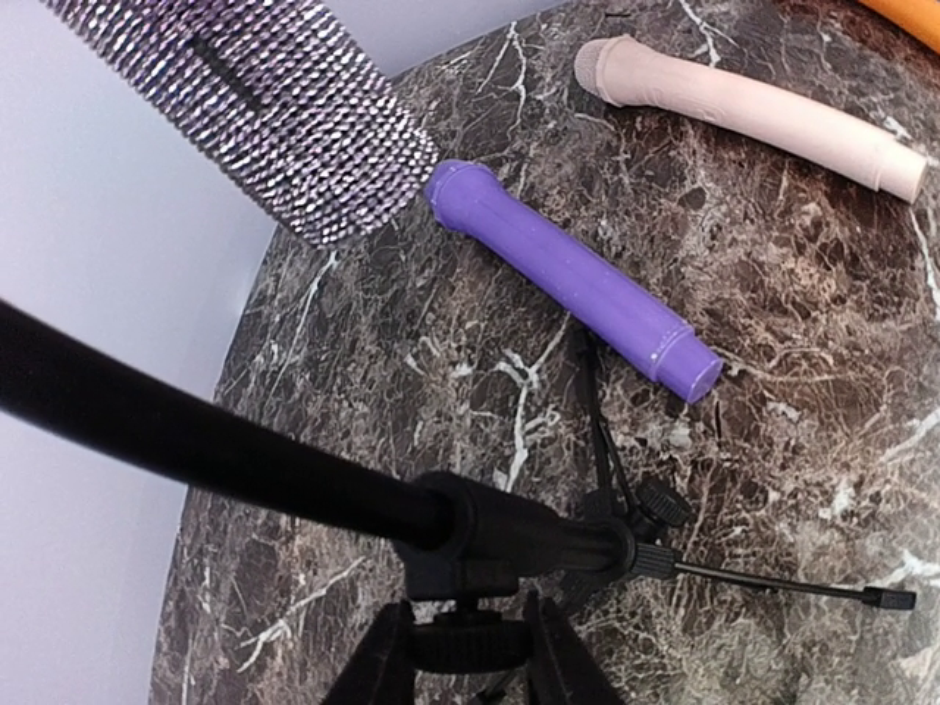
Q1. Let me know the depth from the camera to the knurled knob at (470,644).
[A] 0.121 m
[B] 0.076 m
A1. B

